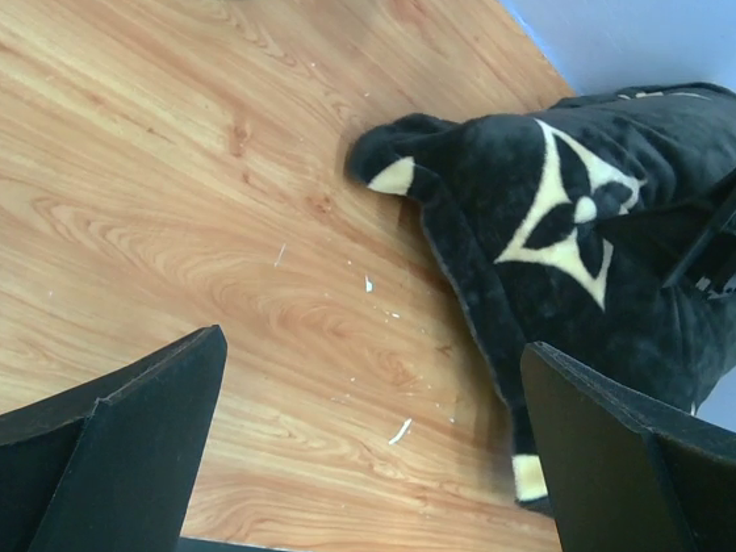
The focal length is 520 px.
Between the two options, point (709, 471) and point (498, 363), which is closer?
point (709, 471)

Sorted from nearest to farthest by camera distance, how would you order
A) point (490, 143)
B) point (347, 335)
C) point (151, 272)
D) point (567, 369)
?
point (567, 369)
point (151, 272)
point (490, 143)
point (347, 335)

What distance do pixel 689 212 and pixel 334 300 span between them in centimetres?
28.1

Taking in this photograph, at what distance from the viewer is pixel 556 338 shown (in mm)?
439

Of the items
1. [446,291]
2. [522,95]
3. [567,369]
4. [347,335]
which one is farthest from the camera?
[522,95]

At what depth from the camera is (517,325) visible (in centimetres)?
45.0

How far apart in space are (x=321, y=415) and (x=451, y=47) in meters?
0.457

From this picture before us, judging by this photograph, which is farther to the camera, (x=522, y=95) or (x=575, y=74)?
(x=575, y=74)

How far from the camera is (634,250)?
398 mm

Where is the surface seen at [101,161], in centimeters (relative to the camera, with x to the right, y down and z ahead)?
(-17.6, -7.6, 34.0)

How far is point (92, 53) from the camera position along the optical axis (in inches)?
13.63

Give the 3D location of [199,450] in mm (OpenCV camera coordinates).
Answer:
(-43, 45, 131)

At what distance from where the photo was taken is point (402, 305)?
0.496m

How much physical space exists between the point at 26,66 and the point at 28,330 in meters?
0.164

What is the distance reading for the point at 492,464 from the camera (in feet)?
1.787

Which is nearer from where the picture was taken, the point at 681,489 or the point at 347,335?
the point at 681,489

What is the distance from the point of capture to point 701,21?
2.218 ft

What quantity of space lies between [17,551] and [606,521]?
3.70 inches

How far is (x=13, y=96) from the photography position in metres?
0.312

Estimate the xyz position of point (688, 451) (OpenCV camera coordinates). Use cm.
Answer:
(4.5, 2.4, 7.0)

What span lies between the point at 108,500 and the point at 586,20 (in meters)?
0.819

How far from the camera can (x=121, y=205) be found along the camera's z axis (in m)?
0.343

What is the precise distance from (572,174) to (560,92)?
43.8 cm
